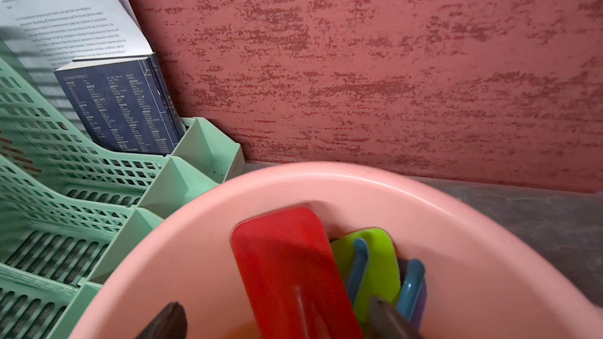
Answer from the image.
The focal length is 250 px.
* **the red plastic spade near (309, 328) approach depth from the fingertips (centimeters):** 3.5
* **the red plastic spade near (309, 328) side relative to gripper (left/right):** right
